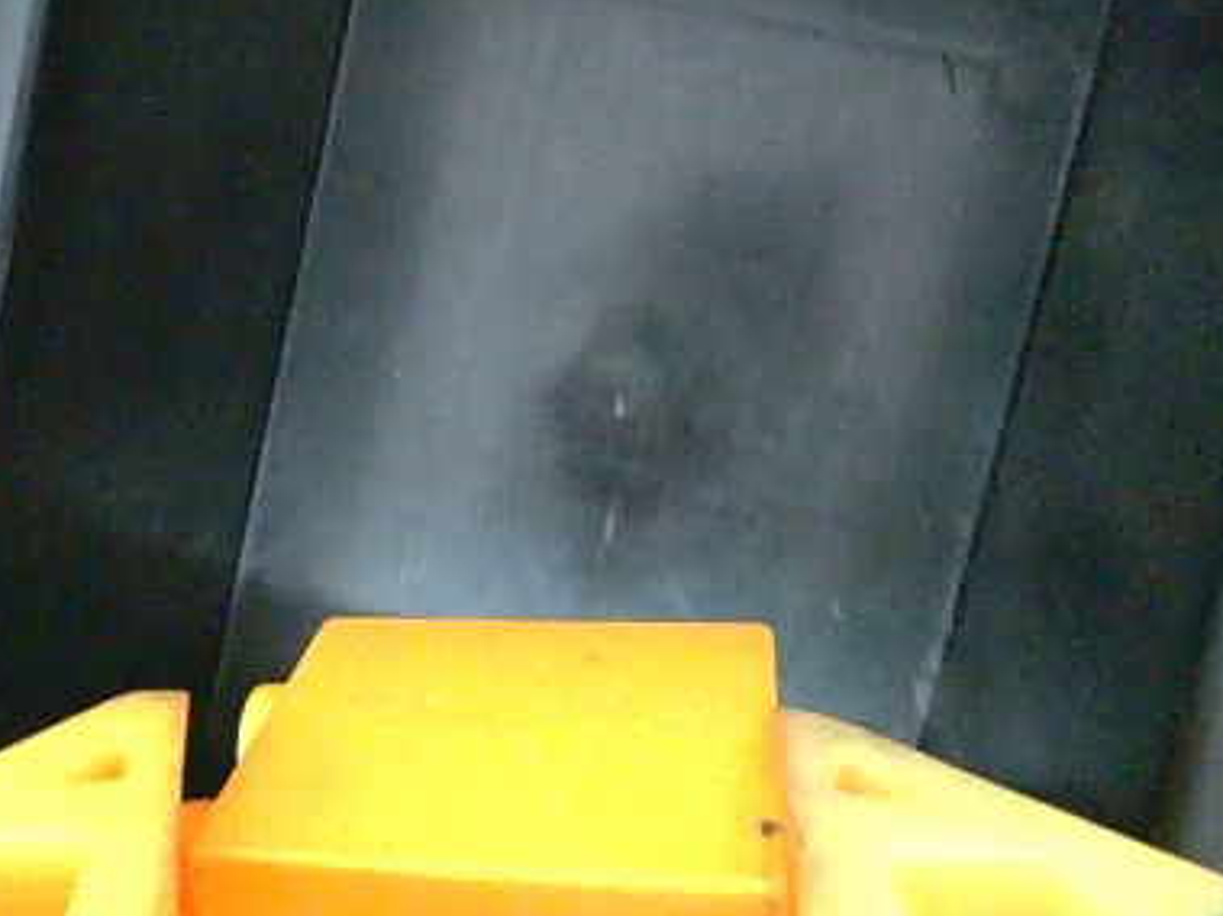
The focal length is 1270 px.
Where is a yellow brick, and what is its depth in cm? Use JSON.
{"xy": [495, 843], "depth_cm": 7.2}
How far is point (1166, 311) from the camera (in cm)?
11.9
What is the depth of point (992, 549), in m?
0.16
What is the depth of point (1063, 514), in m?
0.14
